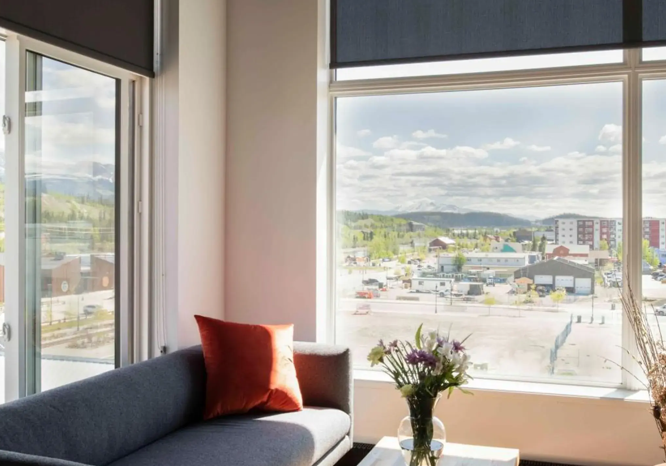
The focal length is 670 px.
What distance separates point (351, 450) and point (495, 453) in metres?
1.24

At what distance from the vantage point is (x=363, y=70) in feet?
13.4

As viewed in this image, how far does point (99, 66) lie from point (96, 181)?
1.83 ft

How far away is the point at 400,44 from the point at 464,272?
1.38m

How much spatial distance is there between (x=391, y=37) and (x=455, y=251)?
1.31 m

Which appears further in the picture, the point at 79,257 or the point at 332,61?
the point at 332,61

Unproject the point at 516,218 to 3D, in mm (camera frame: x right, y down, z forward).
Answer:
(1040, -80, 3757)

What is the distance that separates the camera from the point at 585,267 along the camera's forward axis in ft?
11.8

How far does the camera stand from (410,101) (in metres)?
3.99

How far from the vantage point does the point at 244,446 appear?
273 cm

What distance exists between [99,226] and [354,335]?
1.58 m

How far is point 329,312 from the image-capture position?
160 inches

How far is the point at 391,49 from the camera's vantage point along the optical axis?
3937 mm

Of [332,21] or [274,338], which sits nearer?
[274,338]

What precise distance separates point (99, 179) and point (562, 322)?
2.56 metres

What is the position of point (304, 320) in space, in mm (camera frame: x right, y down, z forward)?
(-163, 509, 3940)

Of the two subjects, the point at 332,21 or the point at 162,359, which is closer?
the point at 162,359

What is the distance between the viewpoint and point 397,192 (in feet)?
13.1

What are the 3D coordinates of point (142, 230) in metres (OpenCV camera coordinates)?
(-1.02, -0.01, 3.67)

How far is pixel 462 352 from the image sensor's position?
265 cm

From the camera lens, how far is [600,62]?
359cm
